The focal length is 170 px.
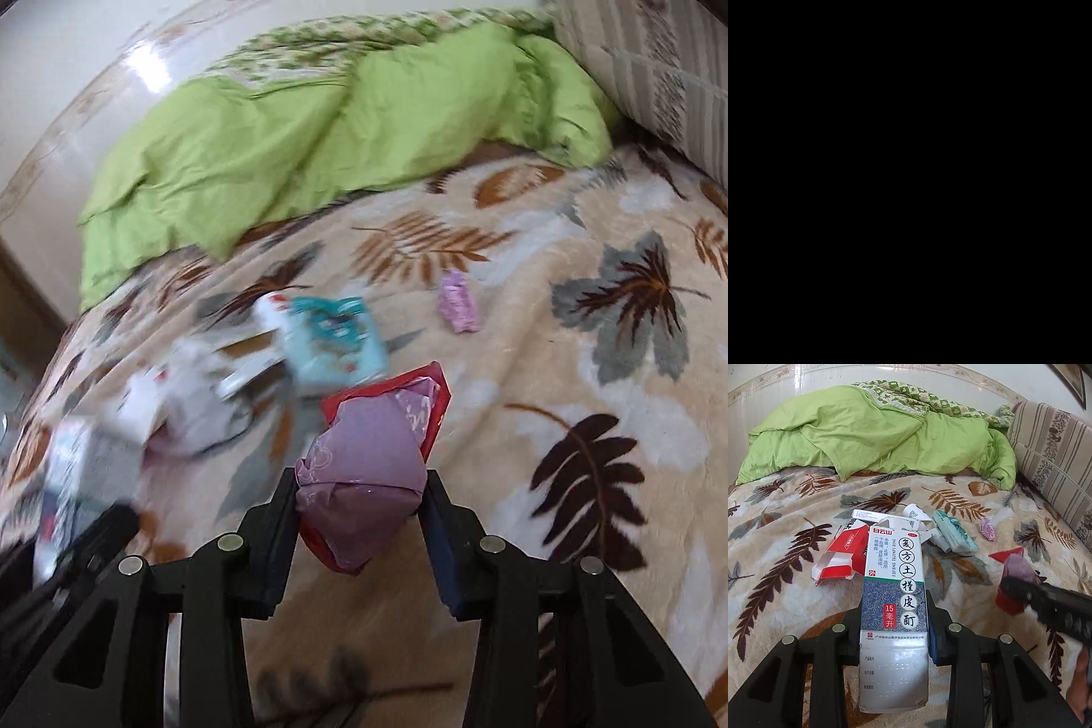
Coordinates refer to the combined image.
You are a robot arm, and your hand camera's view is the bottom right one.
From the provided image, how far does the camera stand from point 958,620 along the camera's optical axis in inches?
6.63

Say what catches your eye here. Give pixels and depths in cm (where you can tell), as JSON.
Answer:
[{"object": "cream blanket", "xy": [758, 588], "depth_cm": 14.8}, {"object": "striped cushion", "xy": [1066, 456]}, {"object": "small pink wrapper", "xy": [988, 529], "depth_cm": 29.0}, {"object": "rumpled green duvet", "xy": [870, 437], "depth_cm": 40.1}, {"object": "teal packet", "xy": [954, 534], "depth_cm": 22.9}]

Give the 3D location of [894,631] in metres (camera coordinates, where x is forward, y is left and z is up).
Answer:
(0.076, 0.007, -0.041)

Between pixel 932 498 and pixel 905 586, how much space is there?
321 millimetres

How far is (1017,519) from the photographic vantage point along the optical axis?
0.359m

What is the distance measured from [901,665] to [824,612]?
4.76 inches

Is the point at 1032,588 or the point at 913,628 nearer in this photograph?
the point at 913,628

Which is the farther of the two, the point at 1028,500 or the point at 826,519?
the point at 1028,500

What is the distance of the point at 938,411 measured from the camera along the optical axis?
0.585 m

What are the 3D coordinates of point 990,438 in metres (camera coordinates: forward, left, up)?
(0.551, -0.340, 0.442)

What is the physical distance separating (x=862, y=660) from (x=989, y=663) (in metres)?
0.063

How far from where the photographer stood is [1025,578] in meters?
0.133

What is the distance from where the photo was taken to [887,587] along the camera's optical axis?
8.9 cm

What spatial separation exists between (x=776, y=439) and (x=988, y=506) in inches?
25.94

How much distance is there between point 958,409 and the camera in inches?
21.68

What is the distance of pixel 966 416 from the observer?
1.858ft

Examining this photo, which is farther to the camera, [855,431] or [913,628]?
[855,431]

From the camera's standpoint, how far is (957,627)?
78 millimetres
